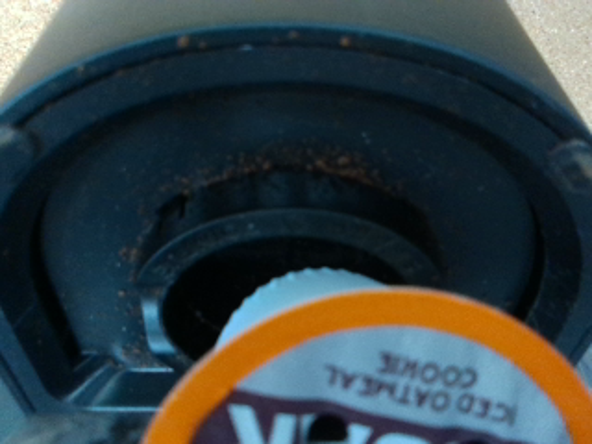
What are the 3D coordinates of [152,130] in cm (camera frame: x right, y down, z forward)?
(-2.3, -1.4, 8.6)

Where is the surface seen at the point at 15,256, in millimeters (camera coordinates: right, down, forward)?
(-50, 6, 98)

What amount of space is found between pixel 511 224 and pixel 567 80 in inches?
12.81

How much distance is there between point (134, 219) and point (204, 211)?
0.053 feet

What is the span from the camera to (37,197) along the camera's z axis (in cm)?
8.9

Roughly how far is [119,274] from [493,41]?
3.07 inches

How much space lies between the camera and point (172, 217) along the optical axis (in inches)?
3.77

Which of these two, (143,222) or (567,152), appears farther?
(143,222)

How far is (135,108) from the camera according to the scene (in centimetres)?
7.4

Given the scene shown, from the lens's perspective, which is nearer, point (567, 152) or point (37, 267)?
point (567, 152)

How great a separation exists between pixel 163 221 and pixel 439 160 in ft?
0.16

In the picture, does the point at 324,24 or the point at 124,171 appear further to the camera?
the point at 124,171

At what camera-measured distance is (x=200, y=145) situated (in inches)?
3.47

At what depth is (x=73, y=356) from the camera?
125mm

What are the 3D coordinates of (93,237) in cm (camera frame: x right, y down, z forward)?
(-3.8, 0.3, 10.3)

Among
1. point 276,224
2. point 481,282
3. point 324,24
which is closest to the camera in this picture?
point 324,24

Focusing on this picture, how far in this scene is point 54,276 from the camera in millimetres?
110

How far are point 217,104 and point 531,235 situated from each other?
6.1 centimetres

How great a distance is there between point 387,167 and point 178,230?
0.117ft

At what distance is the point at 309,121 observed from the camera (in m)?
0.09

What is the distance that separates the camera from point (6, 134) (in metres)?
0.07

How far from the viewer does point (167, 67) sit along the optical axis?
69mm

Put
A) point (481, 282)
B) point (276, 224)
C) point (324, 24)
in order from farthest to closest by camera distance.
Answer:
point (481, 282) → point (276, 224) → point (324, 24)
